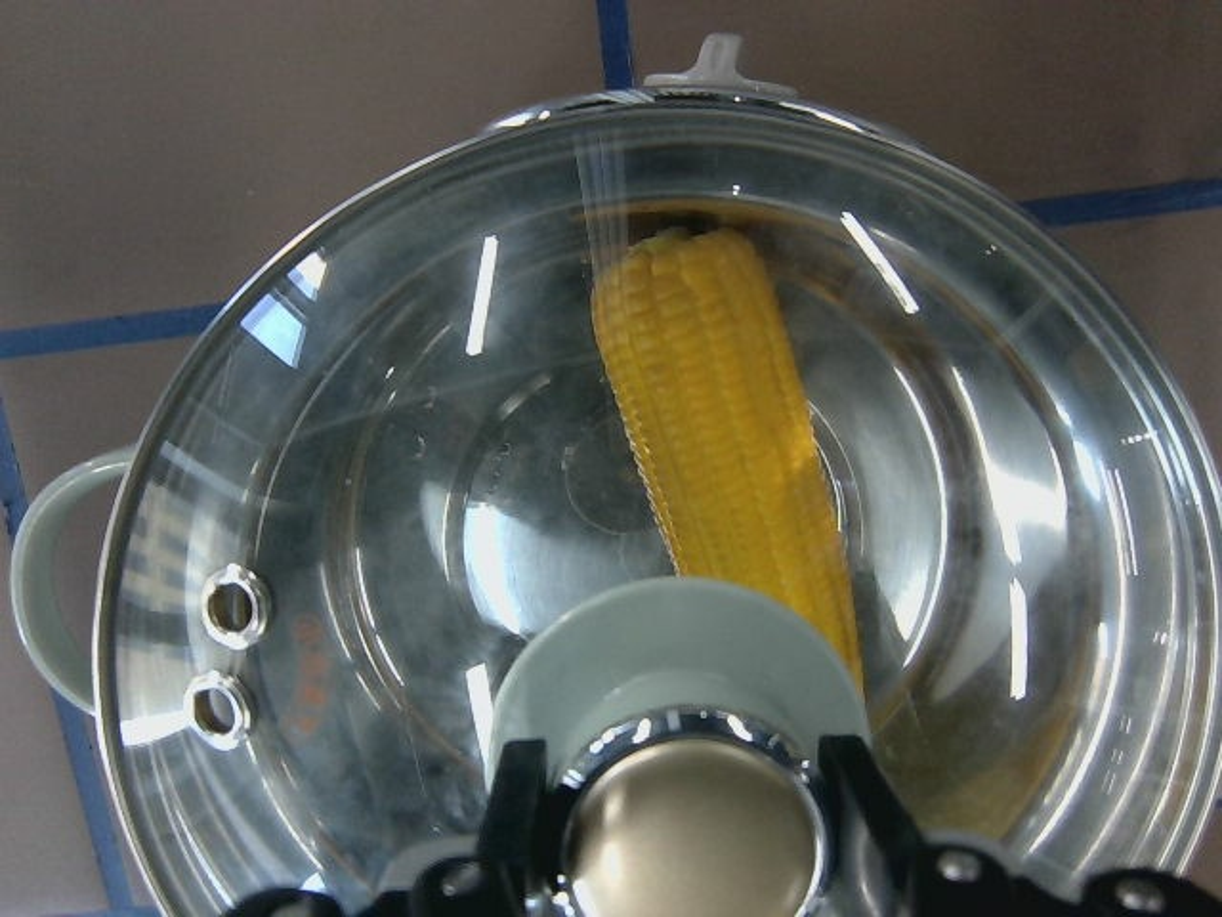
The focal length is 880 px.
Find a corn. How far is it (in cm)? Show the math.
Position in the image: (690, 329)
Endpoints: (648, 492), (814, 442)
Size in pixels = sqrt((814 - 648)**2 + (492 - 442)**2) = 173 px
Actual size ~ 4.6 cm
Depth = focal length * actual size / size in pixels = 880 * 4.6 / 173 = 23.4 cm
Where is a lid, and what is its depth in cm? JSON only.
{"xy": [384, 478], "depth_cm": 26.0}
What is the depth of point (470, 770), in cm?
26.6
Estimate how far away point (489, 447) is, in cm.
28.0
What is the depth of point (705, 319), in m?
0.215
